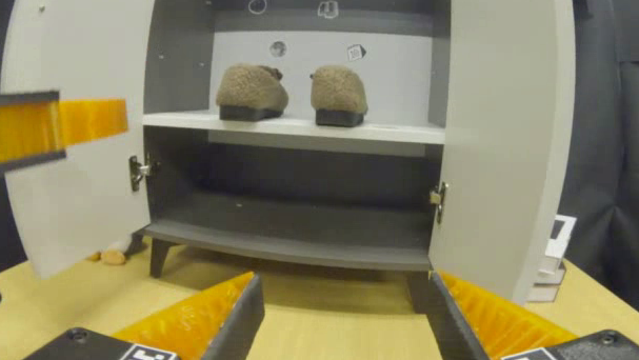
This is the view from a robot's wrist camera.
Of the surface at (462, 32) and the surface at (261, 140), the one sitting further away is the surface at (261, 140).
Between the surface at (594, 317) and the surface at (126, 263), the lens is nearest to the surface at (594, 317).
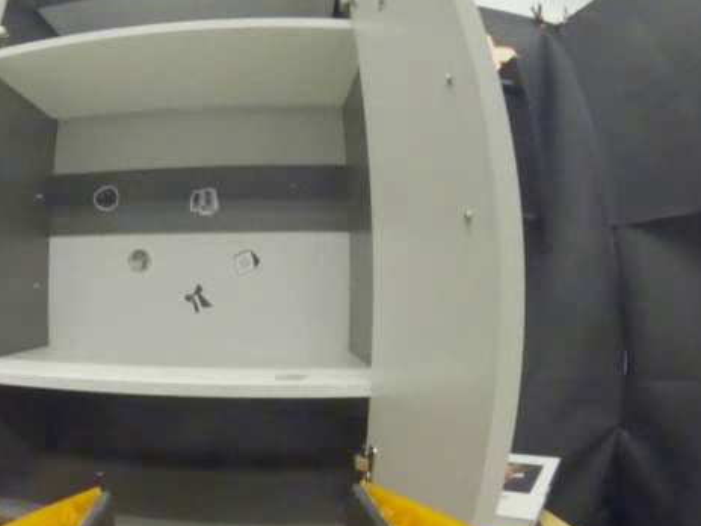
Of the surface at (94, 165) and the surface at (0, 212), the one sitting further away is the surface at (94, 165).
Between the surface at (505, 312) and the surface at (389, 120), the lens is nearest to the surface at (505, 312).
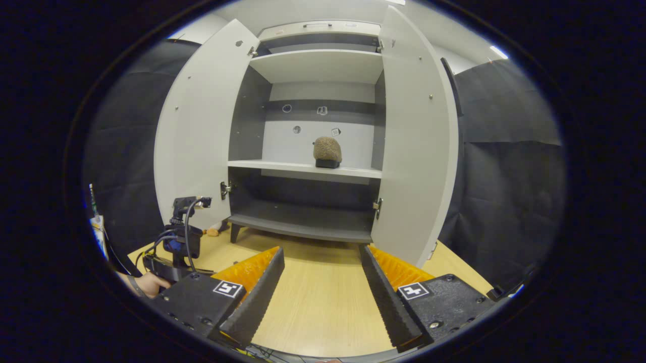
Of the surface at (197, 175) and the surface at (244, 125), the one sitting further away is the surface at (244, 125).
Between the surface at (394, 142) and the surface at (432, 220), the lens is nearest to the surface at (432, 220).
